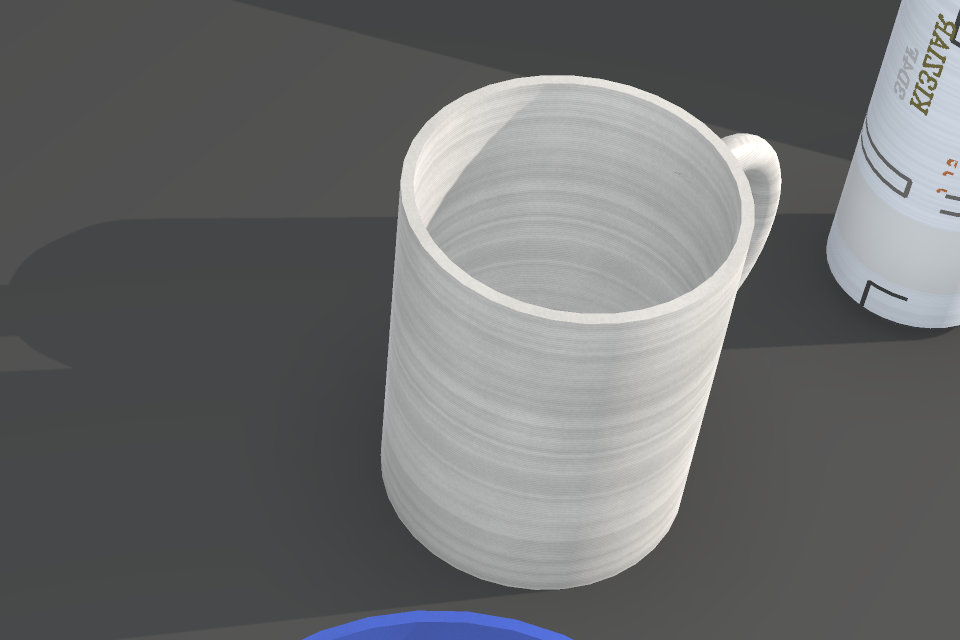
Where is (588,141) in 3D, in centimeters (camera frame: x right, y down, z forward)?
(2.8, -4.5, 48.3)

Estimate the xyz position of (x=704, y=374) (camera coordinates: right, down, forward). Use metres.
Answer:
(0.054, 0.013, 0.455)

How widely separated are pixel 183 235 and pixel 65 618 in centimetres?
13.6

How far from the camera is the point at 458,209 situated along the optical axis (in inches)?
19.21

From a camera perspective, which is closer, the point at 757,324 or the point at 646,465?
the point at 646,465

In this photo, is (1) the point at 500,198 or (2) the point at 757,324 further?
(2) the point at 757,324

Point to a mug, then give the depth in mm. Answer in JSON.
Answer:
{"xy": [541, 393], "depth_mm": 434}

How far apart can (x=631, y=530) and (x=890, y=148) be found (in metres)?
0.132

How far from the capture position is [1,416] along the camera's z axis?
0.515 m

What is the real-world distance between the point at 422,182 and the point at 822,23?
249 millimetres

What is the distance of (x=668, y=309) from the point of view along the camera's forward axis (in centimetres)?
42.1

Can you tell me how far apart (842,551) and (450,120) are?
15.9 centimetres

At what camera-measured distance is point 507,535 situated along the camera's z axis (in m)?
0.476

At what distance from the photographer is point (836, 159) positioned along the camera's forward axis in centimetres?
61.3

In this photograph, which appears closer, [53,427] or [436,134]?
[436,134]

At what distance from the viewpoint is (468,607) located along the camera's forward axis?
486 mm

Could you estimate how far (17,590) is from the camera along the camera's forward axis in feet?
1.569

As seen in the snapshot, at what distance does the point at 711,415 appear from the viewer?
1.758ft
